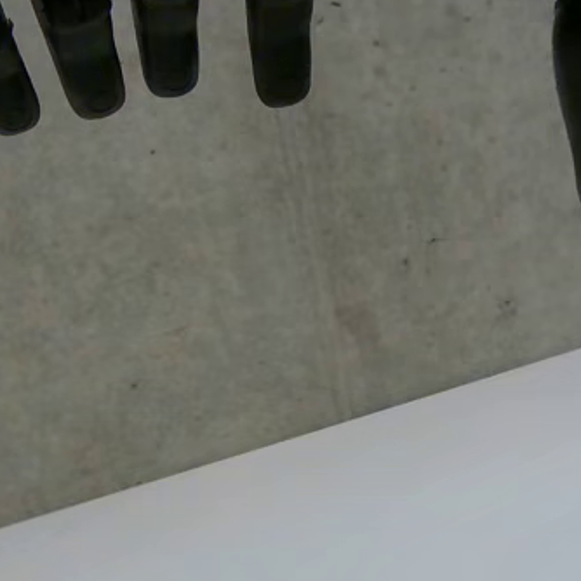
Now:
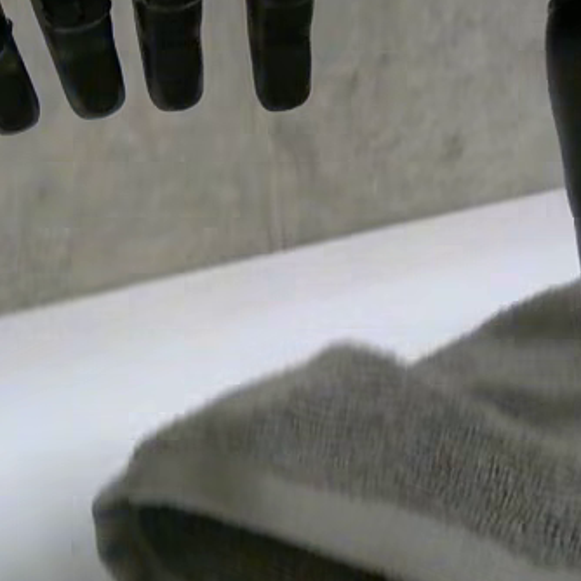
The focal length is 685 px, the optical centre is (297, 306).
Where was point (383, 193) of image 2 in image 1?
[443, 358]
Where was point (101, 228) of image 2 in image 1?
[187, 413]
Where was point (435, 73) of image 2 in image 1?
[483, 245]
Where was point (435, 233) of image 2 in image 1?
[495, 395]
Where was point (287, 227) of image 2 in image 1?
[355, 396]
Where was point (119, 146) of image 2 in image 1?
[200, 342]
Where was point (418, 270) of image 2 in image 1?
[476, 440]
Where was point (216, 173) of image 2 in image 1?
[286, 355]
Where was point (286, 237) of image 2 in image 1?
[354, 406]
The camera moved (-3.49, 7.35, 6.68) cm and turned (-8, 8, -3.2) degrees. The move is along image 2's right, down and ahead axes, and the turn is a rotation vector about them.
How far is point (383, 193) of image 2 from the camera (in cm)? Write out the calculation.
In image 1: (443, 358)
Lens distortion: small
With the camera's turn undone = (443, 358) rotated by (8, -8, 3.2) degrees = (345, 267)
Shift in y = 267 - 193 = 74 px
Pixels from centre = 267 - 306 = -39 px
Depth = (focal length · move down - pixels from centre · move ahead) / shift = (685 · 7.35 - (-39) · 6.68) / 74 = (5034.75 - (-260.52)) / 74 = 5295.27 / 74 = 71.6 cm
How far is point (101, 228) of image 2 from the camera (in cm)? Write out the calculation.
In image 1: (187, 413)
Lens distortion: small
With the camera's turn undone = (187, 413) rotated by (8, -8, 3.2) degrees = (84, 309)
Shift in y = 309 - 228 = 81 px
Pixels from centre = 309 - 306 = 3 px
Depth = (focal length · move down - pixels from centre · move ahead) / shift = (685 · 7.35 - 3 · 6.68) / 81 = (5034.75 - 20.04) / 81 = 5014.71 / 81 = 61.9 cm
